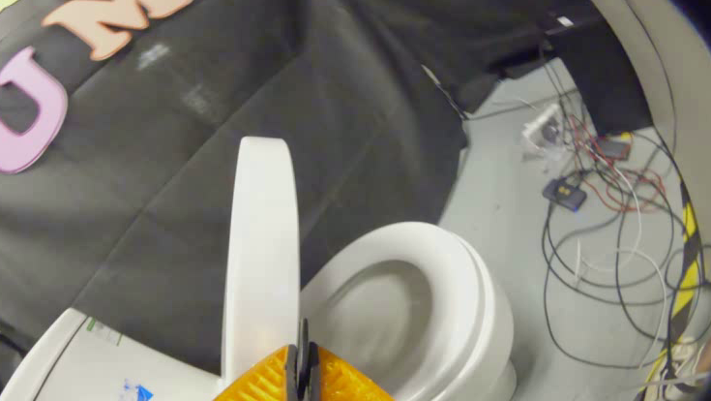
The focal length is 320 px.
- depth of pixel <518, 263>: 26.3 in.
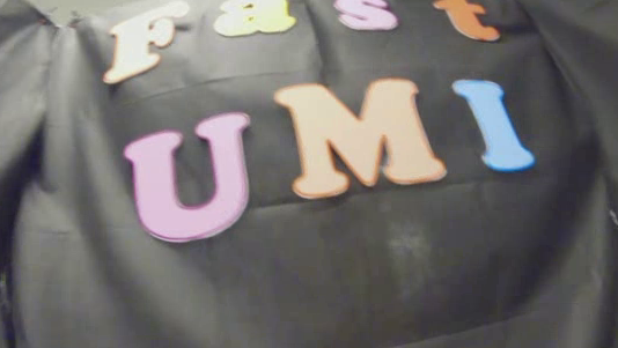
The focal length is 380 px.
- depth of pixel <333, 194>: 31.1 in.
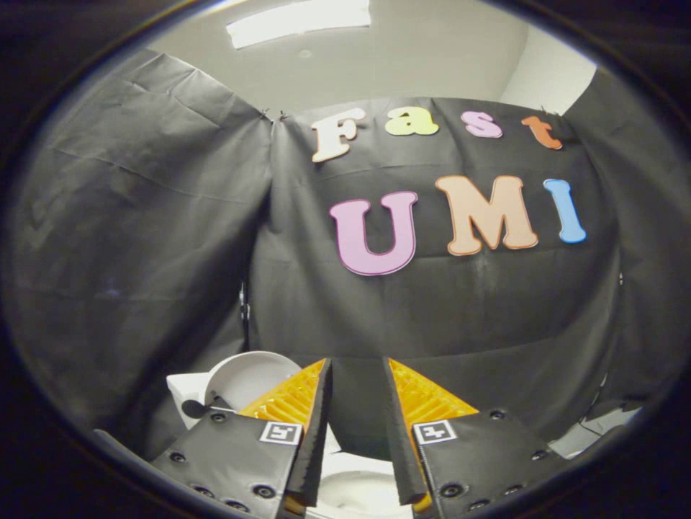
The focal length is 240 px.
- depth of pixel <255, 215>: 35.3 in.
